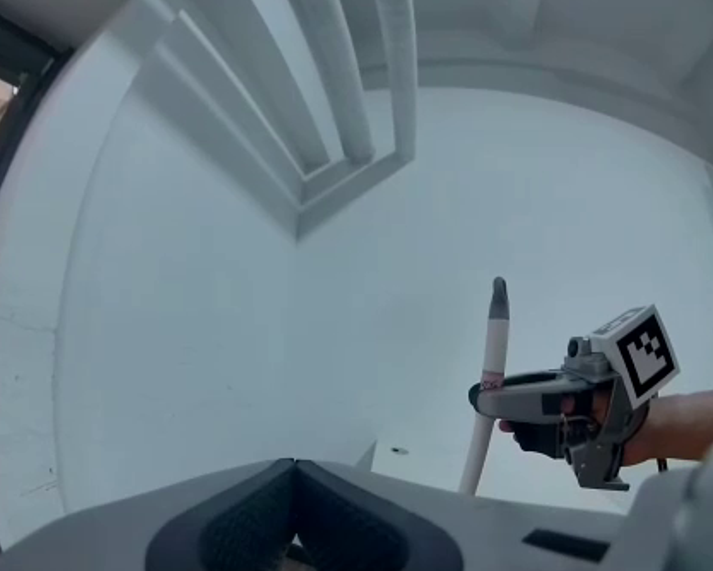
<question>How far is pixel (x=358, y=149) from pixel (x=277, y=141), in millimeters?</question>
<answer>Close to 368 mm.</answer>
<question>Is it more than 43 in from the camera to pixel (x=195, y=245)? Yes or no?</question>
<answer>no</answer>
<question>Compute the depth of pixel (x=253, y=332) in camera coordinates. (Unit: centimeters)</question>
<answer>84.8 cm, roughly.</answer>
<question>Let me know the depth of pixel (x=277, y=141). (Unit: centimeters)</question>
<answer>Close to 101.4 cm.</answer>
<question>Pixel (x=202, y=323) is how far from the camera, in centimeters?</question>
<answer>The camera is 59.4 cm from pixel (x=202, y=323).</answer>
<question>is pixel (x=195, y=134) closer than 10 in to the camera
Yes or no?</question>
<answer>no</answer>
